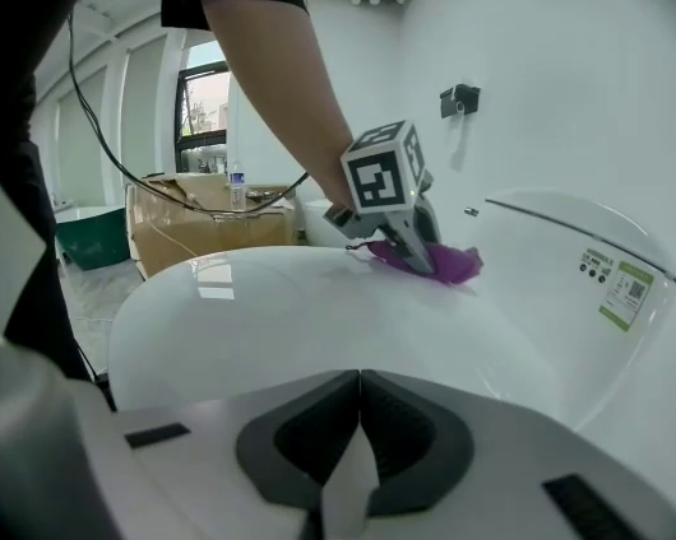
### Which has the larger distance to the camera, point (416, 180) or point (494, 223)?
Looks like point (494, 223).

### Please report the distance between the lens and point (411, 108). No need to be exact.
It's 115 cm away.

### Is distance camera to point (508, 264) smaller than 14 cm?
no

### Which is at less depth: point (242, 192) or point (420, 214)?
Point (420, 214) is the nearer one.

### Camera distance of point (194, 251)? No need to be exact.
Depth: 76 cm.

### Point (242, 192) and point (494, 223): distance? No need to be exact.
About 90 cm apart.

